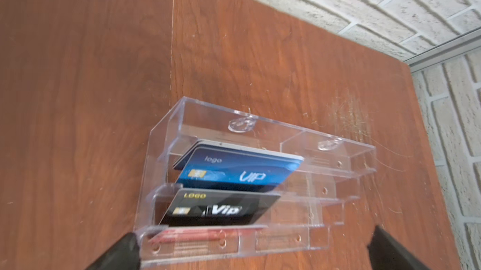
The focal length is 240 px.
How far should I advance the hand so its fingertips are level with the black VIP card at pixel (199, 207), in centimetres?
About 6.3 centimetres, forward only.
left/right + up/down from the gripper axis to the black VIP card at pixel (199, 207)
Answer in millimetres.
It's 42 millimetres to the left and 55 millimetres down in the gripper's frame.
